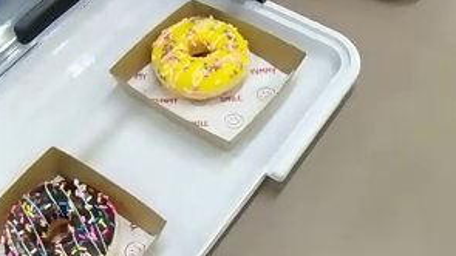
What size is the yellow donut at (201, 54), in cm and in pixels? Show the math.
Actual span ≈ 9.2 cm
Edges: (152, 58), (249, 58)
Span in pixels = 249 - 152 = 97 px
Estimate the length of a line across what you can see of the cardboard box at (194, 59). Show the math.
Actual span ≈ 13.9 cm
Edges: (150, 33), (269, 104)
Span in pixels = sqrt((269 - 150)^2 + (104 - 33)^2) = 139 px
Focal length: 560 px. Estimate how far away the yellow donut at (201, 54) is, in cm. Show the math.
Distance from the camera = focal length * actual span / span in pixels = 560 * 9.2 / 97 = 53.1 cm
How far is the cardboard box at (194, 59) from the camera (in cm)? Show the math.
Distance from the camera = focal length * actual span / span in pixels = 560 * 13.9 / 139 = 56.0 cm
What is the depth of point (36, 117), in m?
0.519
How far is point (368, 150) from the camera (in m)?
0.507
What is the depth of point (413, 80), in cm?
55.5
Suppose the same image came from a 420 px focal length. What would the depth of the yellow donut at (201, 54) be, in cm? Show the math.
Distance from the camera = focal length * actual span / span in pixels = 420 * 9.2 / 97 = 39.8 cm
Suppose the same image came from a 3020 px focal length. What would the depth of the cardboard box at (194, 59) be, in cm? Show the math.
Distance from the camera = focal length * actual span / span in pixels = 3020 * 13.9 / 139 = 302.0 cm
